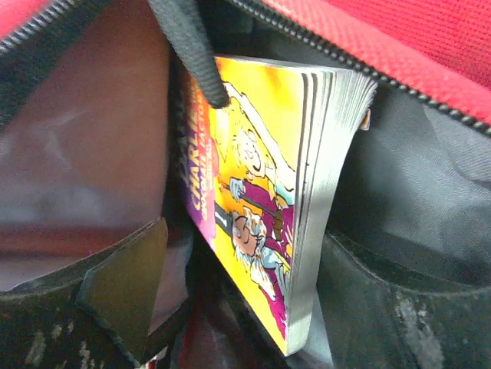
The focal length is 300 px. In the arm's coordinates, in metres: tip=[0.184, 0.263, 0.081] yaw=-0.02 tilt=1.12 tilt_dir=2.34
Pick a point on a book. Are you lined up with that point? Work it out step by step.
Book: at (301, 107)
Where the gripper would land, going straight down: (236, 226)
Error right in the image ≈ 0.048 m
Error up in the image ≈ 0.054 m
Image right, in the arm's axes = (cos(yaw), sin(yaw)) = (cos(-0.02), sin(-0.02)) = (1.000, -0.020)
Image up, in the arm's axes = (-sin(yaw), cos(yaw)) = (0.020, 1.000)
Move = error right * image right + error up * image up = 0.048 * (1.000, -0.020) + 0.054 * (0.020, 1.000) = (0.049, 0.053) m
Goal = tip + move = (0.184, 0.263) + (0.049, 0.053) = (0.233, 0.316) m
Length of the move = sqrt(0.049^2 + 0.053^2) = 0.072 m
Lined up (within 0.02 m)? 0.072 >= 0.02, so no
